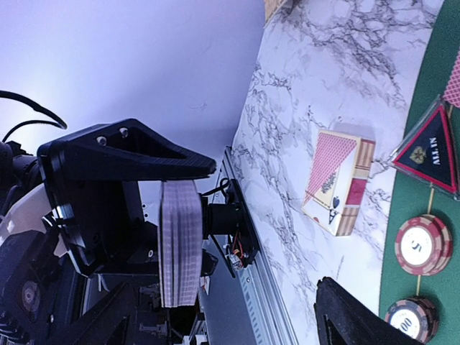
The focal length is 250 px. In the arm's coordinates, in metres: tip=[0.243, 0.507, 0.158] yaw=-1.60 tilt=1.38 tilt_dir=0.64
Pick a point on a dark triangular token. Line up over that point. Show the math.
Dark triangular token: at (427, 156)
Spot straight below the gripper: (409, 267)
Error right in the picture: about 0.033 m
Error up in the picture: about 0.070 m
Picture right, in the arm's axes = (cos(yaw), sin(yaw)) = (cos(-1.60), sin(-1.60)) = (-0.029, -1.000)
Picture up, in the arm's axes = (-sin(yaw), cos(yaw)) = (1.000, -0.029)
Move = error right * picture right + error up * picture up = 0.033 * (-0.029, -1.000) + 0.070 * (1.000, -0.029) = (0.069, -0.035) m
New position = tip + move = (0.243, 0.507) + (0.069, -0.035) = (0.312, 0.472) m
Length of the move = sqrt(0.069^2 + (-0.035)^2) = 0.077 m
Lined up to begin with (within 0.02 m)? 0.077 >= 0.02, so no
